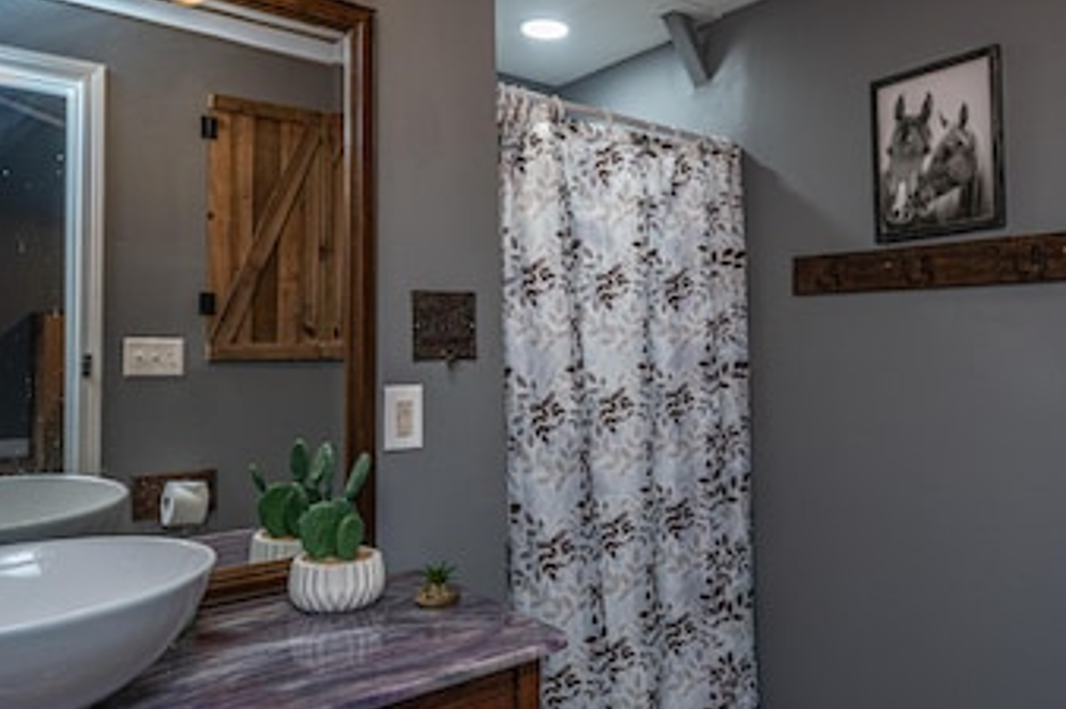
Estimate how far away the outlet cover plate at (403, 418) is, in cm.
175.6
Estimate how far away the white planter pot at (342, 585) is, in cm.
145.5
